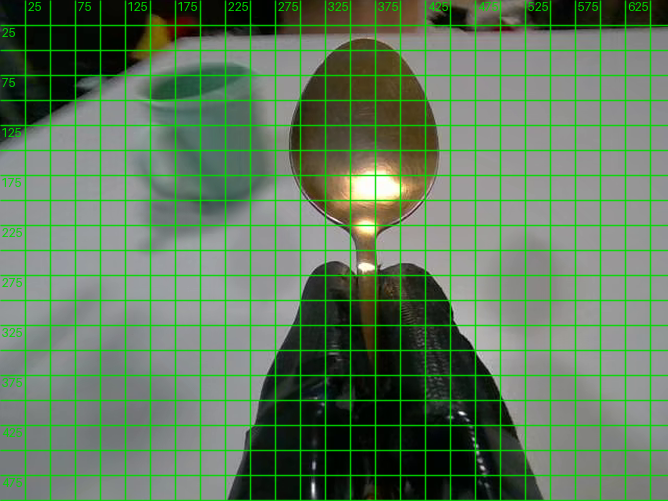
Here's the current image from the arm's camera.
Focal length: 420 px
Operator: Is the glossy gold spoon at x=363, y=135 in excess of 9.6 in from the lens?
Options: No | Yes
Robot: No
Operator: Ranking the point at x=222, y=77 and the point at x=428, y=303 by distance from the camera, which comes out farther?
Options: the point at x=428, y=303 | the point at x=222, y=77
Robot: the point at x=222, y=77
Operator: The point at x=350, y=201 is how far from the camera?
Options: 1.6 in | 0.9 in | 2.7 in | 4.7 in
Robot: 4.7 in
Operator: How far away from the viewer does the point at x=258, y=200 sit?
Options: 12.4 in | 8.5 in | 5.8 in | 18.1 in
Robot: 12.4 in
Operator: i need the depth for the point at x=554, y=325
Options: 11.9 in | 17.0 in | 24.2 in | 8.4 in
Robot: 8.4 in
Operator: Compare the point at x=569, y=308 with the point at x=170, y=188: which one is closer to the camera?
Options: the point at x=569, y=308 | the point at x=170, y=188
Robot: the point at x=569, y=308
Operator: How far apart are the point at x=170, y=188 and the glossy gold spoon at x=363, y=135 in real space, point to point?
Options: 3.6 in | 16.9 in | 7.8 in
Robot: 7.8 in
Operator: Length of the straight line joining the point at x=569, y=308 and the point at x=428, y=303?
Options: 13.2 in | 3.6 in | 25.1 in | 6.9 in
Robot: 6.9 in
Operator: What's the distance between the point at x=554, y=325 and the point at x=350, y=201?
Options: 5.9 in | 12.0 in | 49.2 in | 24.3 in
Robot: 5.9 in
